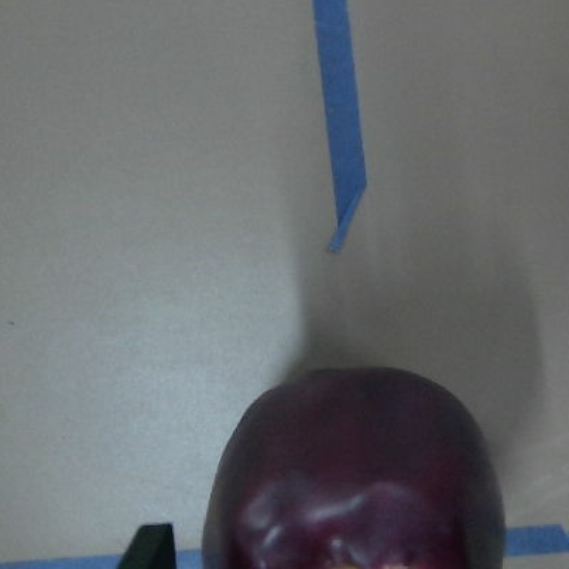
Aligning with the dark purple apple. Lateral correction? Vertical correction? Roughly is fine. Spell it out.
=> Left zero centimetres / up one centimetre.
